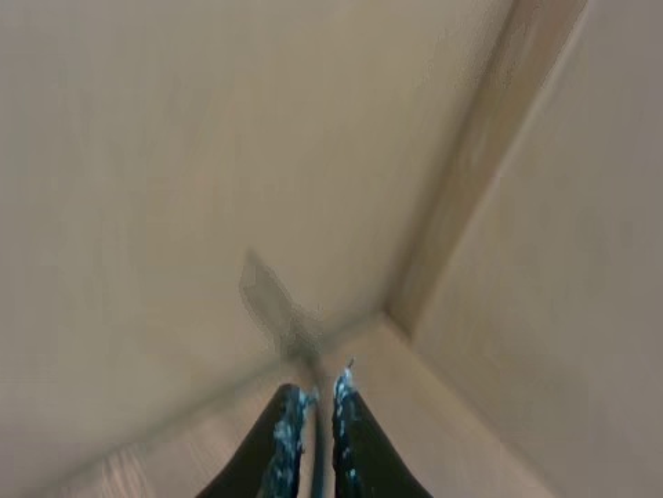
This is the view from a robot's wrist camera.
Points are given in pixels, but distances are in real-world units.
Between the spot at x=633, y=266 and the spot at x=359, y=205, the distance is 263 mm.
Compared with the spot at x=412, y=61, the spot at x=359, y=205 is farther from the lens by 83 mm.
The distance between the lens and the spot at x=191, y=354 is 466 mm.
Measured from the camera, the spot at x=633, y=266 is 398 mm away.
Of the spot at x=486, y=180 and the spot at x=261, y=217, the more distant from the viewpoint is the spot at x=486, y=180.
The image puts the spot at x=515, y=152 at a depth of 461 mm.
